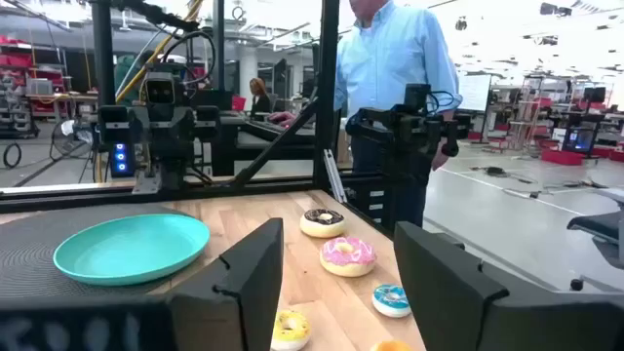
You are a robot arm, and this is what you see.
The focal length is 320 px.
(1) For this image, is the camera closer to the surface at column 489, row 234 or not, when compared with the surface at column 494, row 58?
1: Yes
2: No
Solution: 1
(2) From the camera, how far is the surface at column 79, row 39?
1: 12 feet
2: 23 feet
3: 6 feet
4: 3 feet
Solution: 1
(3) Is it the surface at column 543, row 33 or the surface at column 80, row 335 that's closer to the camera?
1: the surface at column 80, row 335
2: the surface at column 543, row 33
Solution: 1
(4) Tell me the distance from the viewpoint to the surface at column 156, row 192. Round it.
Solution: 2 feet
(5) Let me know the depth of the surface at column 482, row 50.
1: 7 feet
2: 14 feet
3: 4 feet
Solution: 2
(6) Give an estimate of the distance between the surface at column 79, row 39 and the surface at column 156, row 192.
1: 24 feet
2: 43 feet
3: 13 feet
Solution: 3
